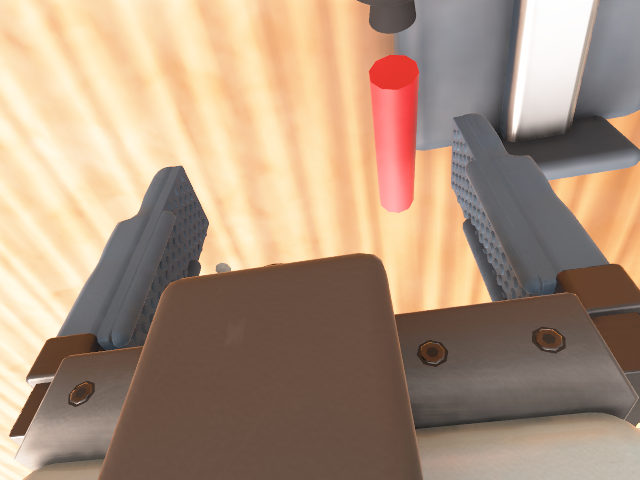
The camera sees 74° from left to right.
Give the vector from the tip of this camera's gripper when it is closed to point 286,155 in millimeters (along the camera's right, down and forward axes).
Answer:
(-20, -26, 96)

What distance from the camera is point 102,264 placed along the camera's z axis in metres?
0.117

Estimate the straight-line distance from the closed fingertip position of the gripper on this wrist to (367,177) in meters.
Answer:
0.113

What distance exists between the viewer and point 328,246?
0.995ft

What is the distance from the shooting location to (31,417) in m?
0.085

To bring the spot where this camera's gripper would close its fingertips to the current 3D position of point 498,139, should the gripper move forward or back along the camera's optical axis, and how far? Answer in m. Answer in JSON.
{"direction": "back", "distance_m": 0.029}

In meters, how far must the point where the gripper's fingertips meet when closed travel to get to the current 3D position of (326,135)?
0.095

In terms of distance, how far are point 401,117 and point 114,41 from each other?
6.09 inches

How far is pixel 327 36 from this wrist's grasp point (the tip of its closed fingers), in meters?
0.092

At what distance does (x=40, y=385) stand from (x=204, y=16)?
177mm

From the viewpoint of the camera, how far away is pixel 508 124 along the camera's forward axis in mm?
196

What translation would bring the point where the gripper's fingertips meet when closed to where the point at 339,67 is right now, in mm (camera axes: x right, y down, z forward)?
(10, -65, 62)

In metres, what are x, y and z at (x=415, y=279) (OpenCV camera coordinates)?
(0.074, 0.031, 0.328)

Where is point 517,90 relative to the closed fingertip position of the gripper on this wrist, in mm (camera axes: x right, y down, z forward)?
(86, -40, 27)

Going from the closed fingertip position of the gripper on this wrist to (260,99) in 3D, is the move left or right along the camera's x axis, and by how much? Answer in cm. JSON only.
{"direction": "left", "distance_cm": 3.2}

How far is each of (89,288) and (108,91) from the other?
156mm

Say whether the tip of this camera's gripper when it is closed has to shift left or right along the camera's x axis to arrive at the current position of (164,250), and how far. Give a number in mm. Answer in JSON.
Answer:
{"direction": "left", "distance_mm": 47}

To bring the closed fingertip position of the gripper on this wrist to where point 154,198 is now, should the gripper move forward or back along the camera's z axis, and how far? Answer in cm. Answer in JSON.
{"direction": "back", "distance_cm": 1.9}

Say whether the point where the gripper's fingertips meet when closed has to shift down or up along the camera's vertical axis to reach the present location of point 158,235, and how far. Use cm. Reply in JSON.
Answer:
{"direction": "down", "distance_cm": 2.3}

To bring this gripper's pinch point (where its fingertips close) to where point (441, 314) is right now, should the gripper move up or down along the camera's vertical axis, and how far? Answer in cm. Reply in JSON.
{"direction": "down", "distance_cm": 3.7}
